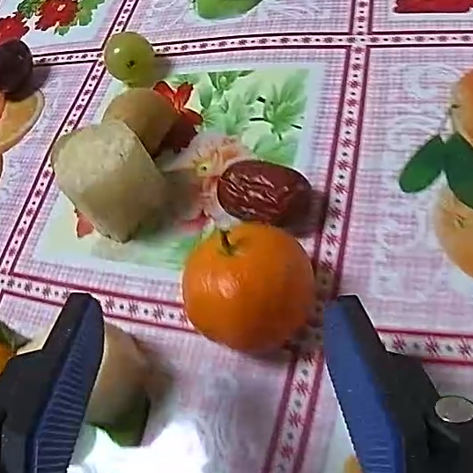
Q: Starting at the middle of the photo, does the path to the pale peeled chunk at (114, 178) head towards or away from the right border?
1) away from
2) towards
A: 1
Q: Would pulling the pale peeled chunk at (114, 178) toward the dark plum at (8, 70) mean dragging it to the right in the image?
1) no
2) yes
A: 1
Q: If this picture were rotated 90 degrees counterclockwise, which of the dark plum at (8, 70) or the pale peeled chunk at (114, 178) would be further left?
1) the pale peeled chunk
2) the dark plum
A: 2
Q: Reading the photo row by row from the top, which of the pale peeled chunk at (114, 178) or the dark plum at (8, 70) would you reach first?
1) the dark plum
2) the pale peeled chunk
A: 1
